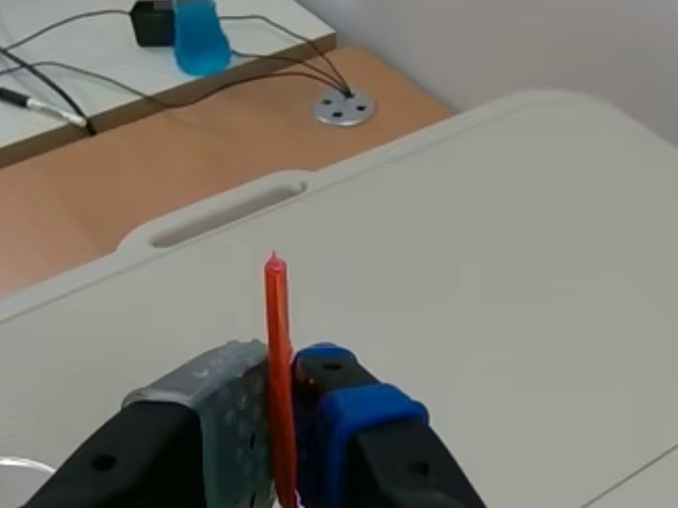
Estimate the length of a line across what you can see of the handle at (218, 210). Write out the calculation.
Real size ~ 12.5 cm
Edge pixels: (119, 252), (306, 174)
Size in pixels = sqrt((306 - 119)**2 + (252 - 174)**2) = 203 px
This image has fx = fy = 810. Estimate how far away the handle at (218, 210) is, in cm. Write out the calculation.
Distance = focal length * real size / size in pixels = 810 * 12.5 / 203 = 49.9 cm
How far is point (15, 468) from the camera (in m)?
0.368
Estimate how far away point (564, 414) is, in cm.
38.4
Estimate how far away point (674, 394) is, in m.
0.391
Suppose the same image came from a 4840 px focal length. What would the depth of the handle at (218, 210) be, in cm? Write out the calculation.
Distance = focal length * real size / size in pixels = 4840 * 12.5 / 203 = 298.0 cm
